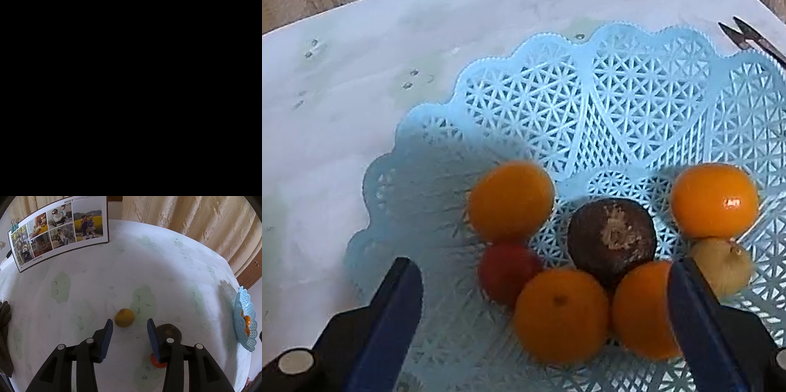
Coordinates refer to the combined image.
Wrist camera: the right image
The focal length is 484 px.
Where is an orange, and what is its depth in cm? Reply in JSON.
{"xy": [560, 316], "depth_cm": 17.3}
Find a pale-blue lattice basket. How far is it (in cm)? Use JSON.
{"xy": [701, 104], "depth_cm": 24.4}
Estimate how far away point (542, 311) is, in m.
0.176
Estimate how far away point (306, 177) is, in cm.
30.8
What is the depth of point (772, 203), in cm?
20.3
